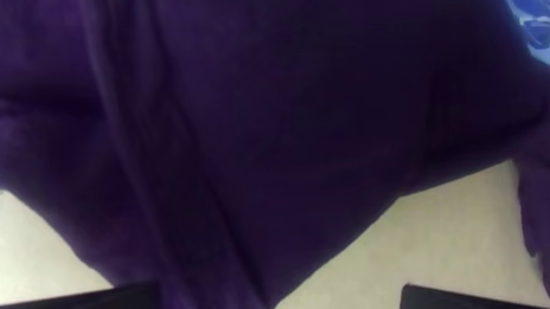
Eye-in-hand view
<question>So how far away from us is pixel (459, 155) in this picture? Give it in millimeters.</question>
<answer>Estimated at 176 millimeters.</answer>
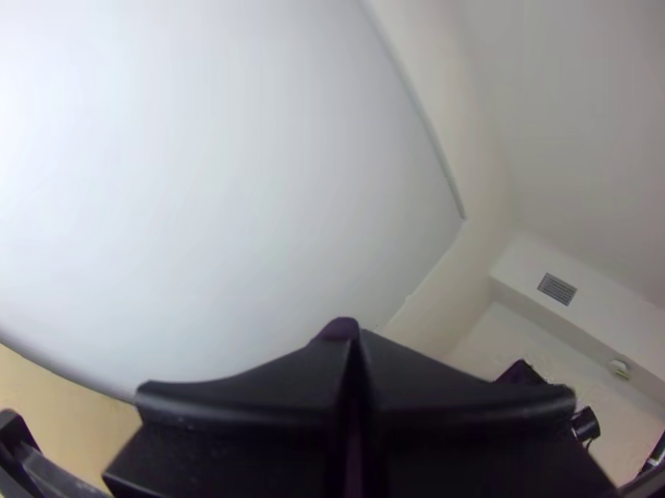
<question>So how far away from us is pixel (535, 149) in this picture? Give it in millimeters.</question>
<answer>Estimated at 1103 millimeters.</answer>
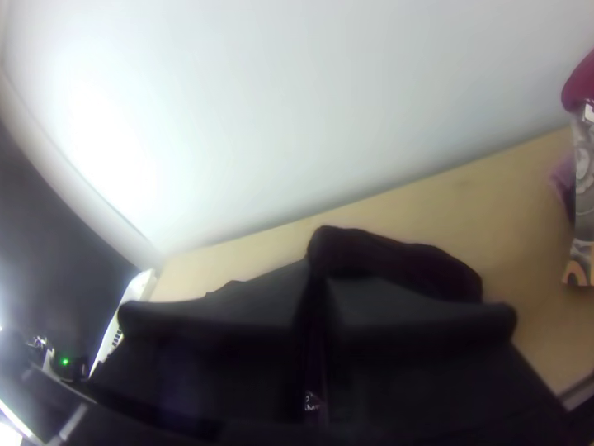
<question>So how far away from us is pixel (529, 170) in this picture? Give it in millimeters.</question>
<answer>Estimated at 289 millimeters.</answer>
